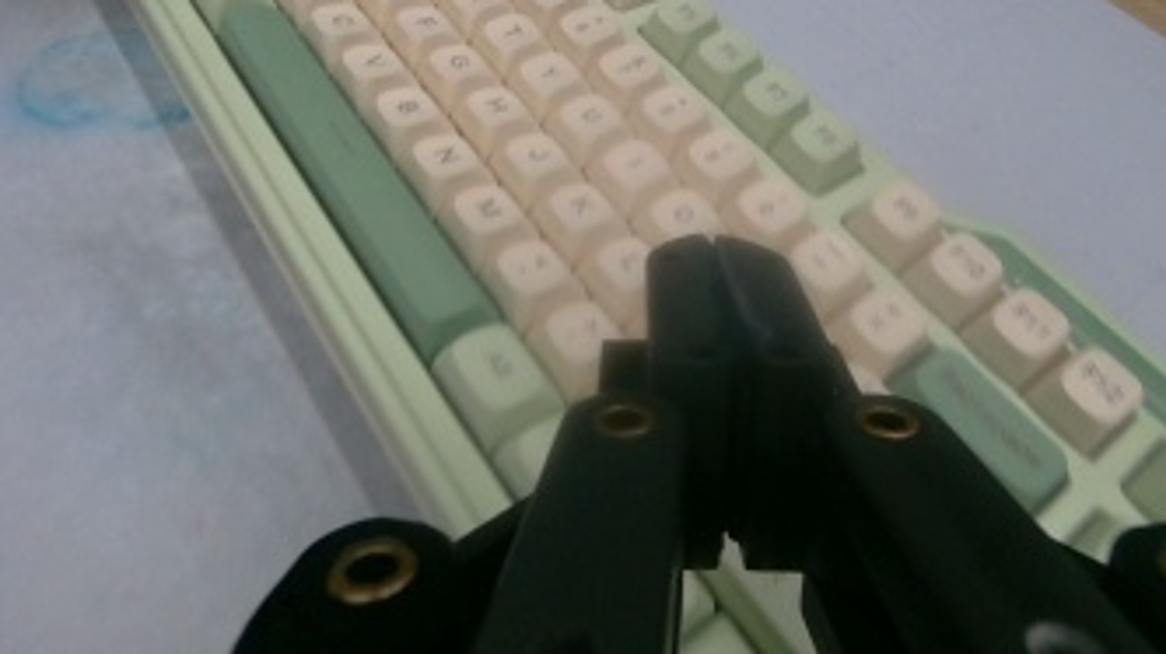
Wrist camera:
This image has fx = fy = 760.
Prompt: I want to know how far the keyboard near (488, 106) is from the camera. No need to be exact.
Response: 19 centimetres.

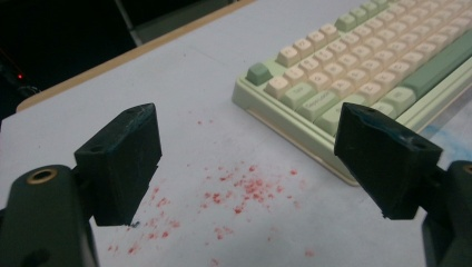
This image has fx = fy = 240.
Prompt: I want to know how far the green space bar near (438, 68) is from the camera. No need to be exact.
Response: 18 centimetres.

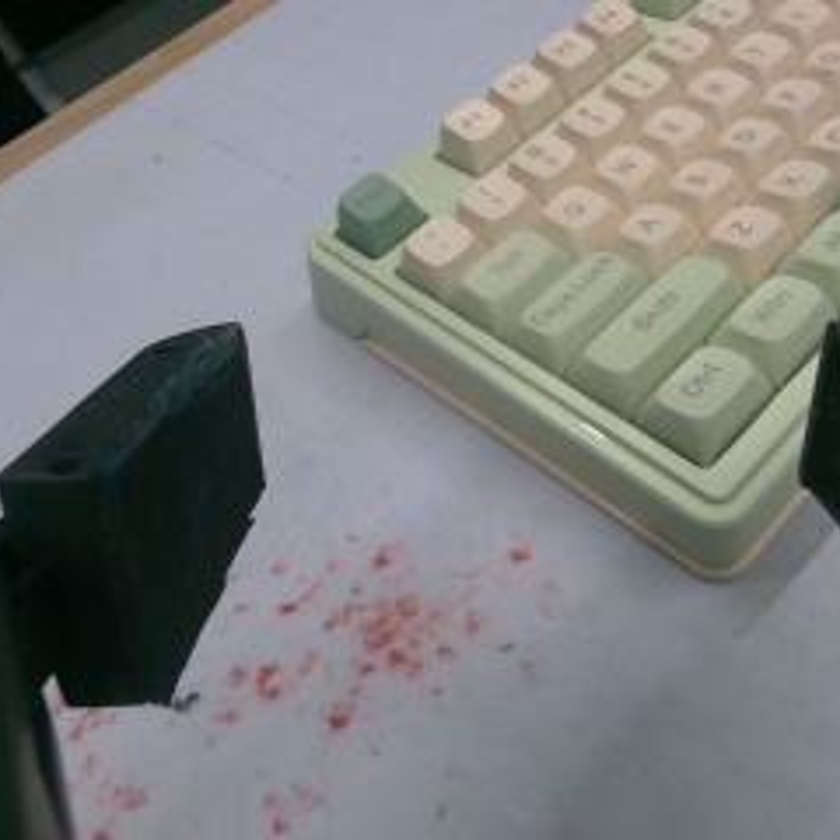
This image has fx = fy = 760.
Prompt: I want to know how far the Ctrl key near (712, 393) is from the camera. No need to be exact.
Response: 14 centimetres.

